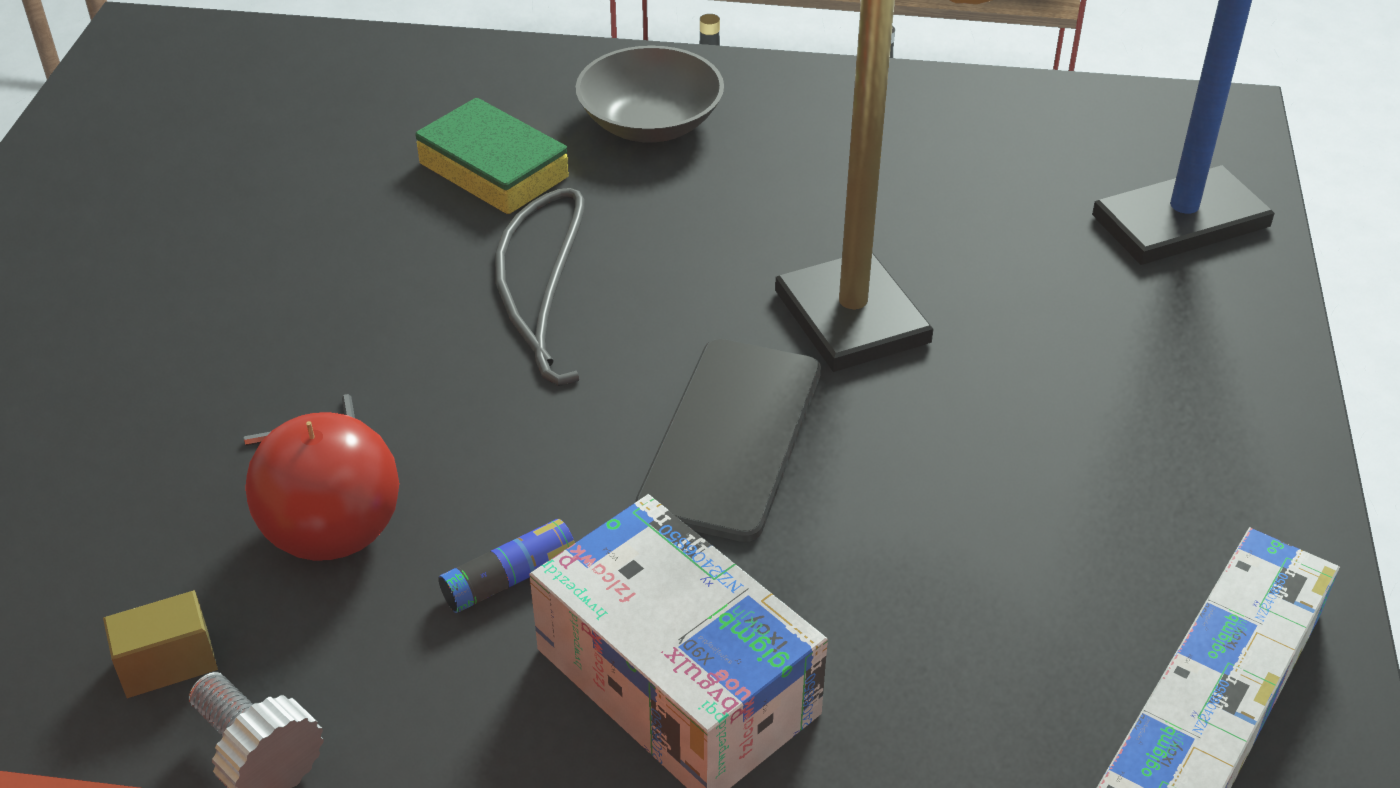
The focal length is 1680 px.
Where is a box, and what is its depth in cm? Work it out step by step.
Pixel: (679, 645)
Edges: (575, 544), (786, 741)
Apparent size = sqrt((786 - 575)^2 + (741 - 544)^2) = 289 px
True size: about 13.7 cm
Distance from the camera = focal length * true size / apparent size = 1680 * 13.7 / 289 = 79.6 cm
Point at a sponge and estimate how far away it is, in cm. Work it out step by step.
Pixel: (492, 155)
Edges: (434, 121), (550, 187)
Apparent size = sqrt((550 - 434)^2 + (187 - 121)^2) = 133 px
True size: about 9.3 cm
Distance from the camera = focal length * true size / apparent size = 1680 * 9.3 / 133 = 117.5 cm
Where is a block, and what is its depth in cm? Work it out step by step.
Pixel: (159, 644)
Edges: (112, 658), (206, 629)
Apparent size = sqrt((206 - 112)^2 + (658 - 629)^2) = 98 px
True size: about 4.5 cm
Distance from the camera = focal length * true size / apparent size = 1680 * 4.5 / 98 = 77.1 cm
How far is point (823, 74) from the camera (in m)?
1.220
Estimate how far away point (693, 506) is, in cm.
90.3
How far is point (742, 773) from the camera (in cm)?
78.6
